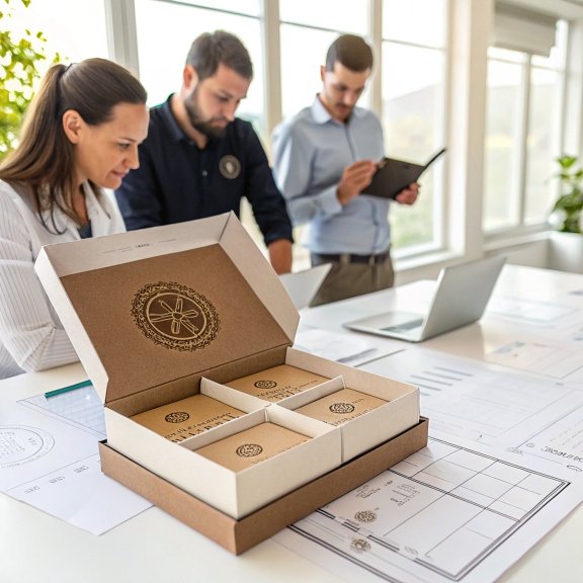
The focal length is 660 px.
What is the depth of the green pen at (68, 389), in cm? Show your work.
Edges: (44, 396), (91, 382)
Physical size parallel to the image plane ≈ 9.4 cm
Apparent size = √((91 - 44)² + (396 - 382)²) = 49 px
Depth = focal length × physical size / apparent size = 660 × 9.4 / 49 = 126.6 cm
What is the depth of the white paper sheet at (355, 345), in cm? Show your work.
Edges: (296, 333), (399, 351)
Physical size parallel to the image plane ≈ 24.2 cm
Apparent size = √((399 - 296)² + (351 - 333)²) = 105 px
Depth = focal length × physical size / apparent size = 660 × 24.2 / 105 = 152.1 cm
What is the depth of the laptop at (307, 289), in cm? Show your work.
Edges: (279, 280), (331, 265)
Physical size parallel to the image plane ≈ 14.0 cm
Apparent size = √((331 - 279)² + (280 - 265)²) = 54 px
Depth = focal length × physical size / apparent size = 660 × 14.0 / 54 = 171.1 cm
